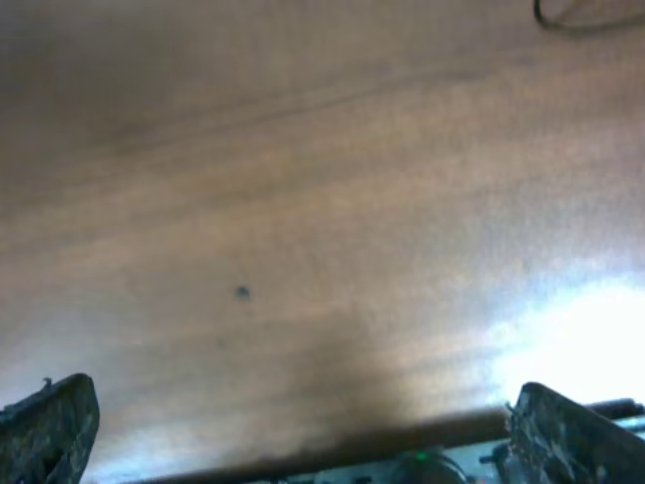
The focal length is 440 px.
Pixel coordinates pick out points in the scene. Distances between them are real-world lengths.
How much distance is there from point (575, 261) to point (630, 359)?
98 millimetres

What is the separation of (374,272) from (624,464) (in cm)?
36.2

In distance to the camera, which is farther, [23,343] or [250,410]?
[23,343]

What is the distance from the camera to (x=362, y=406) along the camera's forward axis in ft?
1.395

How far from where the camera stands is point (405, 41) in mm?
428

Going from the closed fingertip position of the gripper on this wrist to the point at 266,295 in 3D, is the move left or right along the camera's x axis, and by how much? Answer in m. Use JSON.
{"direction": "left", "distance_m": 0.053}

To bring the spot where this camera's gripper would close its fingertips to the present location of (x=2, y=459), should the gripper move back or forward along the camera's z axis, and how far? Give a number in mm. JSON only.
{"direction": "back", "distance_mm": 28}

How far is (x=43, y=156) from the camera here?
479mm

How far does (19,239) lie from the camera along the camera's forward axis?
48.0 cm

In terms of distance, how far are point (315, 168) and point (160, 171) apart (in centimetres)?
16.7

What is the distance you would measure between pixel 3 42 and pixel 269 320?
448 millimetres

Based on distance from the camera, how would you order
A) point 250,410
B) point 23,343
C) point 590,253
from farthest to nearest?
point 23,343 > point 250,410 > point 590,253

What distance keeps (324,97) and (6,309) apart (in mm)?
427

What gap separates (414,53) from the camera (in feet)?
1.398

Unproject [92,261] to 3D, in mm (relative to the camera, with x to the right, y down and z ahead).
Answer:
(-252, 21, 467)

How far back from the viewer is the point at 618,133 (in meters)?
0.400

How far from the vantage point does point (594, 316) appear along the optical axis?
39.9 centimetres

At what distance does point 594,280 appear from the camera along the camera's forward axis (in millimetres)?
400

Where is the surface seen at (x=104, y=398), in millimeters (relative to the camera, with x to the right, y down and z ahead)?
(-236, 169, 462)

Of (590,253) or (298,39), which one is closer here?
(590,253)

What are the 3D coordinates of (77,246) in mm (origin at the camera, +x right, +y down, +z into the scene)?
(-270, 5, 470)

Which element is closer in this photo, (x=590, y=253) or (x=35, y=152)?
(x=590, y=253)

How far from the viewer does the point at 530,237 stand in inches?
16.06

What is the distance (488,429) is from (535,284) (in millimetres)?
142

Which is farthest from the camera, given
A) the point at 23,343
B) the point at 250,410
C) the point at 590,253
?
the point at 23,343

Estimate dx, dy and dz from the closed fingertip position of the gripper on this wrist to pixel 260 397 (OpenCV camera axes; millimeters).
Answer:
(-60, 122, 344)

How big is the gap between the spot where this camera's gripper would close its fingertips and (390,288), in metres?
0.336
